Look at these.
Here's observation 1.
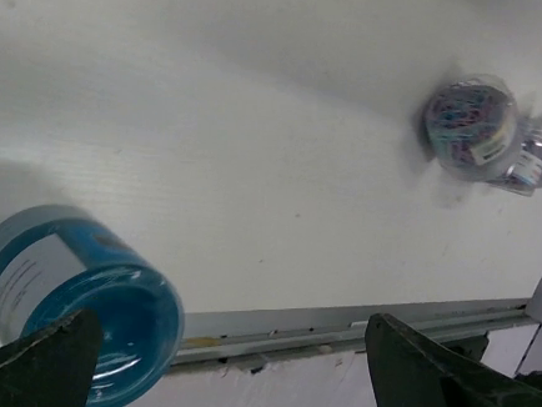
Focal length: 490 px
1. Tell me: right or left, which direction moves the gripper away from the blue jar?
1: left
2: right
2
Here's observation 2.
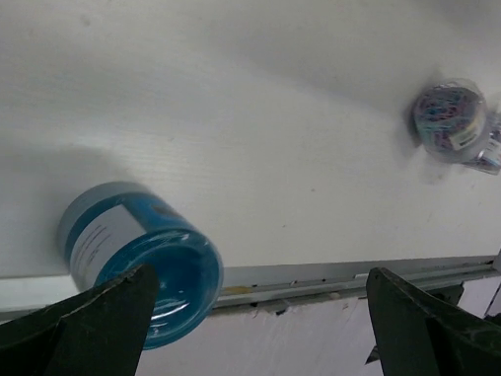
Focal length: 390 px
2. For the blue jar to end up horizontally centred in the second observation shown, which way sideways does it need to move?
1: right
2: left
1
